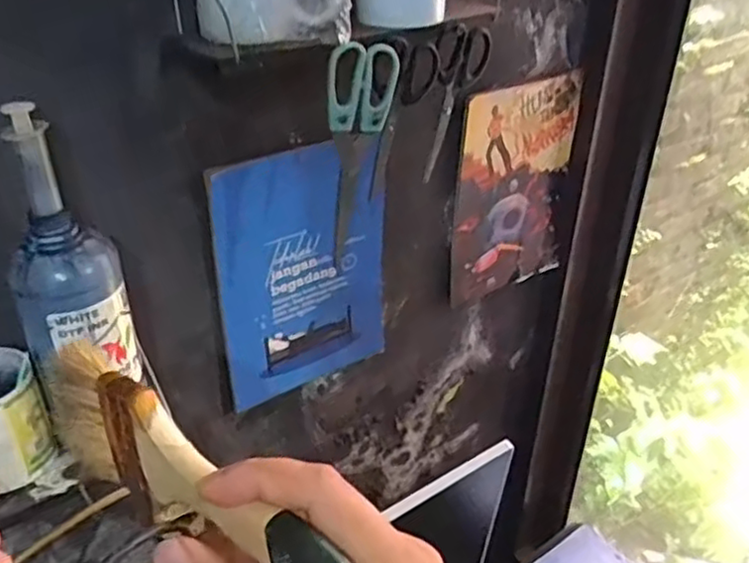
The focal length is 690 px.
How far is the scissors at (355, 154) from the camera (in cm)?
60.6
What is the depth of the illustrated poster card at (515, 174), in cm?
94.1
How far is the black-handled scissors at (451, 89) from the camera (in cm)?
66.5
